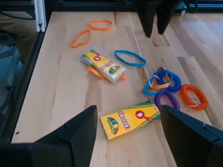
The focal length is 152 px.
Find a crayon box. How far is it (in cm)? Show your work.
Pixel: (130, 119)
Edge pixels: (103, 128), (157, 108)
Size in the image = sqrt((157 - 103)^2 + (128 - 108)^2) = 58 px
True size ≈ 9.5 cm
Distance from the camera = focal length * true size / size in the image = 152 * 9.5 / 58 = 24.9 cm
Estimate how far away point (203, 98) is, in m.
0.28
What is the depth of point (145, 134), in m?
0.24
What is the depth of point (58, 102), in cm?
26.2
